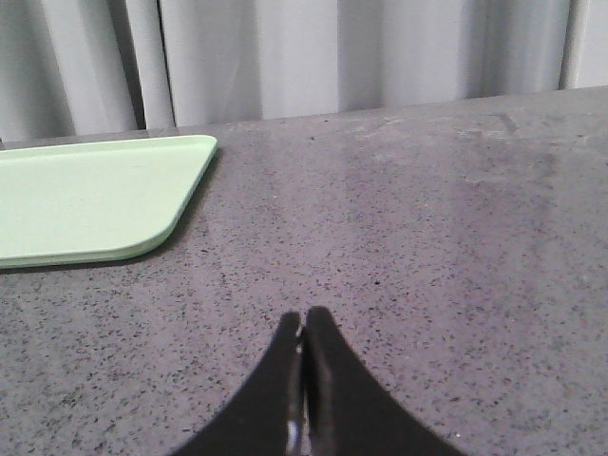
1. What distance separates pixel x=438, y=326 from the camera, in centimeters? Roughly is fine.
~24cm
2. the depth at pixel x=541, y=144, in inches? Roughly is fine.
~18in
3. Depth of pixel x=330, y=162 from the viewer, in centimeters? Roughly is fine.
~47cm
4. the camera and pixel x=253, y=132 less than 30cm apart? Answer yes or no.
no
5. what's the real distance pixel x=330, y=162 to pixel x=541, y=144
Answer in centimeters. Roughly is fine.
~20cm
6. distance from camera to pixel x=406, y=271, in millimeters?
~282mm
